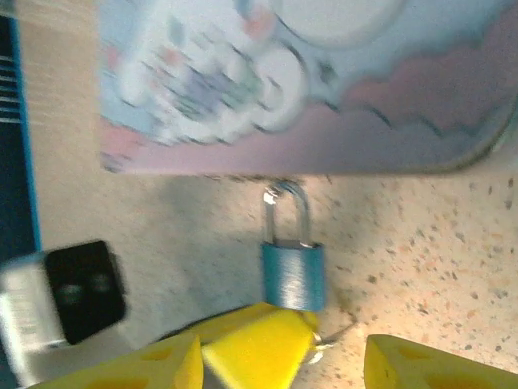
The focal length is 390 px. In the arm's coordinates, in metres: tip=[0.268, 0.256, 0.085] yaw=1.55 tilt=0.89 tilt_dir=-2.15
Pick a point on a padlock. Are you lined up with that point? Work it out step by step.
Padlock: at (293, 274)
Where the gripper would land, going straight down: (433, 295)
Offset right in the picture ≈ -0.033 m
Offset up in the picture ≈ 0.009 m
Picture right, in the arm's axes = (cos(yaw), sin(yaw)) = (cos(1.55), sin(1.55)) = (0.021, 1.000)
Picture up, in the arm's axes = (-sin(yaw), cos(yaw)) = (-1.000, 0.021)
Move = offset right × picture right + offset up × picture up = -0.033 × (0.021, 1.000) + 0.009 × (-1.000, 0.021) = (-0.010, -0.033) m
New position = tip + move = (0.268, 0.256) + (-0.010, -0.033) = (0.258, 0.223) m
Length of the move = √((-0.010)² + (-0.033)²) = 0.034 m
Lined up (within 0.02 m)? 0.034 ≥ 0.02, so no
